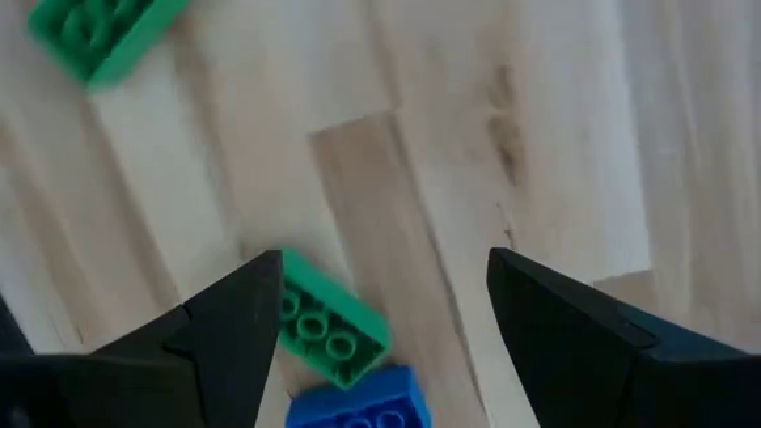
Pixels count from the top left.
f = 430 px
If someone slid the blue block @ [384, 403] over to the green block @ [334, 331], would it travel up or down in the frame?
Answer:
up
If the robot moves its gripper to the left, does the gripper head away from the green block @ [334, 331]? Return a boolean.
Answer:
false
